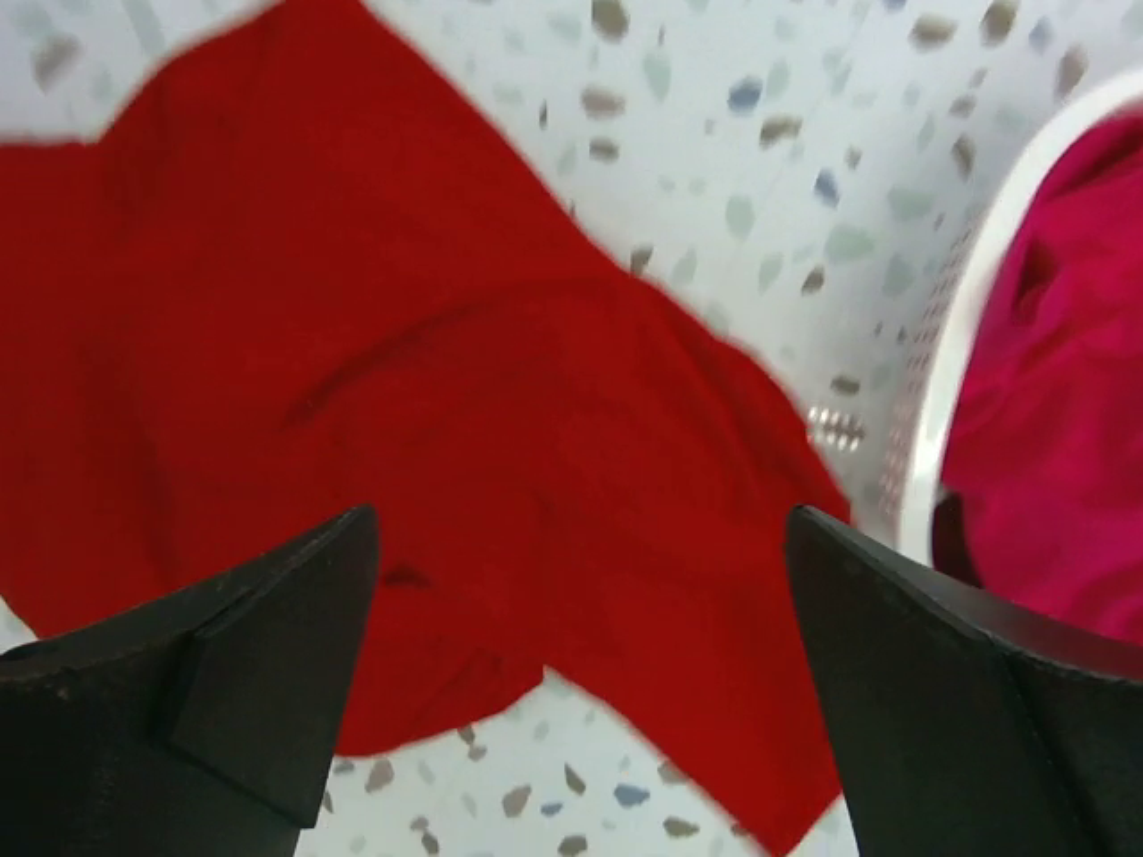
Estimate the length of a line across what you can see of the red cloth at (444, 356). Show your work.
Actual span ≈ 30.2 cm
Edges: (354, 753), (495, 135)
Span in the image = sqrt((495 - 354)^2 + (753 - 135)^2) = 634 px
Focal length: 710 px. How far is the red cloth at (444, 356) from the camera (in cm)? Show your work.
Distance from the camera = focal length * actual span / span in the image = 710 * 30.2 / 634 = 33.8 cm
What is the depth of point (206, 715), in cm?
8.2
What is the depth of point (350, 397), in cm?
32.6
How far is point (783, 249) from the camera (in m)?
0.329
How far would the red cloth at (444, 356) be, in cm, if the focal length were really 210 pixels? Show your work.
Distance from the camera = focal length * actual span / span in the image = 210 * 30.2 / 634 = 10.0 cm
